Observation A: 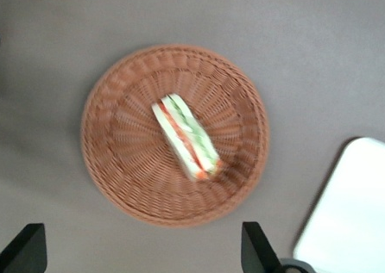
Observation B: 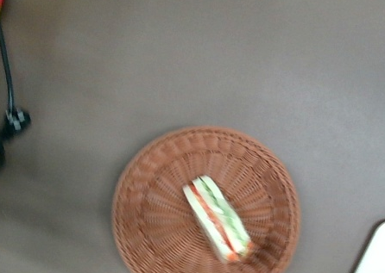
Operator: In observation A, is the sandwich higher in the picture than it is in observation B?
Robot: yes
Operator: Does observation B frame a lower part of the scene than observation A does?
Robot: no
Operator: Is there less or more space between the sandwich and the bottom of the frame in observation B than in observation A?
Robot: less
